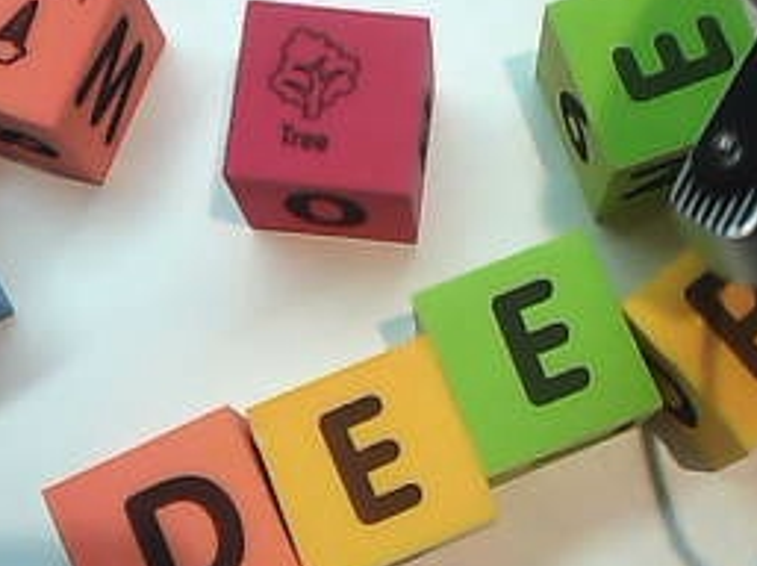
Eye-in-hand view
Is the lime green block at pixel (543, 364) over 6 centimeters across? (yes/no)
no
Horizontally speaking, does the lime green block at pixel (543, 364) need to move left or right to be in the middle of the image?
left
